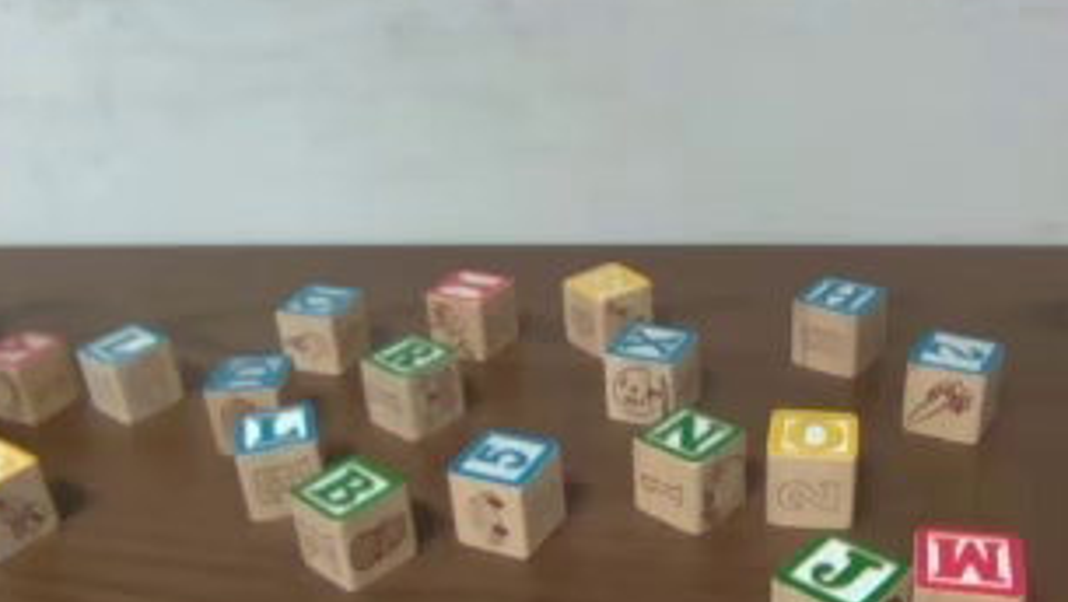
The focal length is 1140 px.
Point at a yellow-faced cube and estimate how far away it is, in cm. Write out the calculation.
Location: (817, 435)
Opposite edges: (768, 469), (856, 469)
Span in the image = 856 − 768 = 88 px
Physical span ≈ 2.9 cm
Depth = focal length × physical span ÷ span in the image = 1140 × 2.9 ÷ 88 = 37.6 cm
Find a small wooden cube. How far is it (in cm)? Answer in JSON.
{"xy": [838, 586], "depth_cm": 32.4}
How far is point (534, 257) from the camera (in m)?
0.618
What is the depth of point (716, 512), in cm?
40.1
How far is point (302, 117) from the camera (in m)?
0.626
